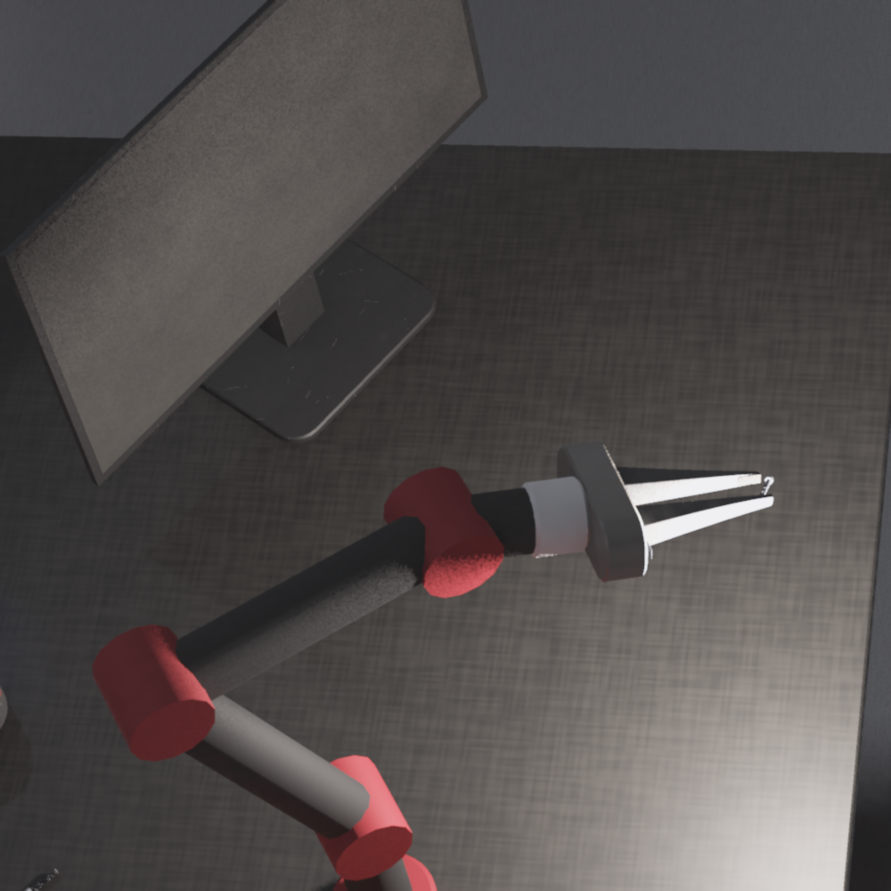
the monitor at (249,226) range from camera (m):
3.33
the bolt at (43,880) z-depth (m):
3.21
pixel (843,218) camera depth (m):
3.52
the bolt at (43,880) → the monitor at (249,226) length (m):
0.64
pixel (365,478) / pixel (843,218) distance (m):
0.55
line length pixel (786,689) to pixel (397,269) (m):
0.64
